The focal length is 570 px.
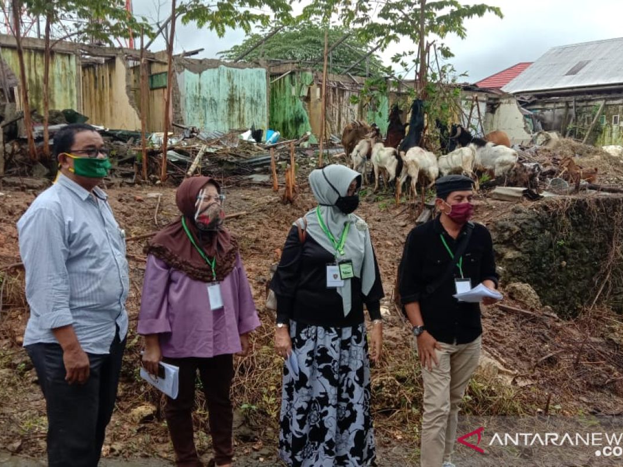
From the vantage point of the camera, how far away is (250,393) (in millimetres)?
4344

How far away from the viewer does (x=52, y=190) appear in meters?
2.50

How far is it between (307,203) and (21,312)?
4.94 m

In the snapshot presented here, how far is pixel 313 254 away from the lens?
3.22 meters

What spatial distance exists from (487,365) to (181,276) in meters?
3.21

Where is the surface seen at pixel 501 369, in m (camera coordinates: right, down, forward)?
(1.73, 1.24, 5.19)

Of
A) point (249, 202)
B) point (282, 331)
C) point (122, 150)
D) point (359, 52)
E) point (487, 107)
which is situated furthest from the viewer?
point (359, 52)

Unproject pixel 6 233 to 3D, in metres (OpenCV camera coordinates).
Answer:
(-3.32, 0.00, 6.32)

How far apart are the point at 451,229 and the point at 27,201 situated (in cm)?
577

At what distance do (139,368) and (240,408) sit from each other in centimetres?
87

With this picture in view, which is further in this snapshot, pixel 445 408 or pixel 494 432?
pixel 494 432

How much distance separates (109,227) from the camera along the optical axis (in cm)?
272

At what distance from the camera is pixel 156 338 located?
298 centimetres

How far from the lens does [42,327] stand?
2383 mm

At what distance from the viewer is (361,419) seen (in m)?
3.33

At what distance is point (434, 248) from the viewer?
3343 mm

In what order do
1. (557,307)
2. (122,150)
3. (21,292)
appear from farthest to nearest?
1. (122,150)
2. (557,307)
3. (21,292)

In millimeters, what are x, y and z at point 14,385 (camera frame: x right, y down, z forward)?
(-2199, 1128, 4312)

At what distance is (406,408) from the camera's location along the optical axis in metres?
4.40

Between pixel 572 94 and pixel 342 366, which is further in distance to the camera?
pixel 572 94

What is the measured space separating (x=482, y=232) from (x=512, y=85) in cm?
2231

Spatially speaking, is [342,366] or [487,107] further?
[487,107]

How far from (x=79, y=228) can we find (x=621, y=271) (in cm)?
790
